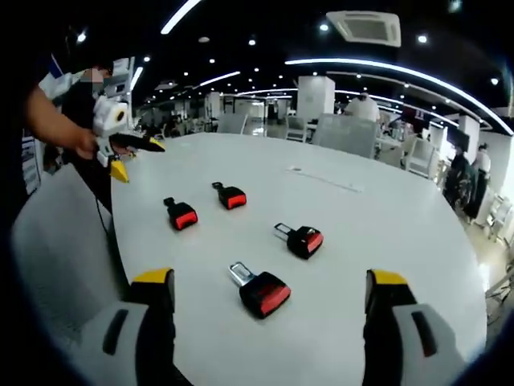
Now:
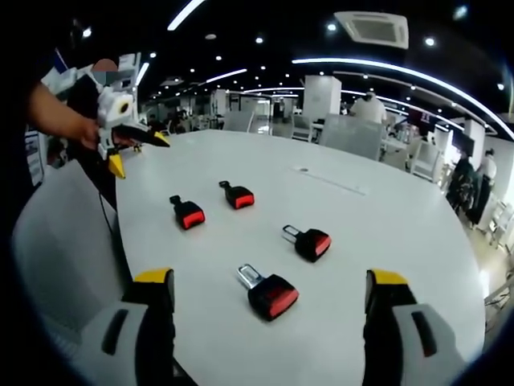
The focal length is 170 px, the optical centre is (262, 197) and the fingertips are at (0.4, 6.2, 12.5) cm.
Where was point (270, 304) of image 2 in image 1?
[261, 301]
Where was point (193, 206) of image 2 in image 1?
[186, 207]
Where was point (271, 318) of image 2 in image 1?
[263, 315]
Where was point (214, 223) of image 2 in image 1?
[206, 224]
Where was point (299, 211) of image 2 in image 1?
[292, 209]
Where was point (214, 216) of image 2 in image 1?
[207, 217]
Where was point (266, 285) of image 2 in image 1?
[257, 283]
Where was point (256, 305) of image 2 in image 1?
[248, 302]
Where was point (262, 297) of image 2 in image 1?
[253, 295]
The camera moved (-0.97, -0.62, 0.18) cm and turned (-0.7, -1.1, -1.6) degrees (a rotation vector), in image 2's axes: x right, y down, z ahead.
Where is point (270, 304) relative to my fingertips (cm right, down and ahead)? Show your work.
Same point in image 1: (261, 301)
Lens distortion: too large to triangulate
Estimated depth ≈ 15.8 cm
Right of the camera ≈ 0.8 cm
Down from the camera ≈ 11.6 cm
Offset = (right, down, depth) - fingertips = (0.8, 11.6, 15.8) - (0.4, 6.2, 12.5) = (0.4, 5.4, 3.3) cm
If I closed now, would that point be between the fingertips? no
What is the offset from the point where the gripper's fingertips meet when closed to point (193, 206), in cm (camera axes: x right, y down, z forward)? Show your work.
Same point in image 1: (186, 207)
Lens distortion: small
With the camera's turn undone = (186, 207) rotated by (0.7, 1.1, 1.6) degrees = (190, 203)
Disparity in x = 190 - 193 = -3 px, too small to triangulate
Estimated depth ≈ 32.4 cm
Right of the camera ≈ -14.1 cm
Down from the camera ≈ 1.7 cm
Offset = (right, down, depth) - fingertips = (-14.1, 1.7, 32.4) - (0.4, 6.2, 12.5) = (-14.5, -4.5, 19.9) cm
If I closed now, would that point be between the fingertips? no
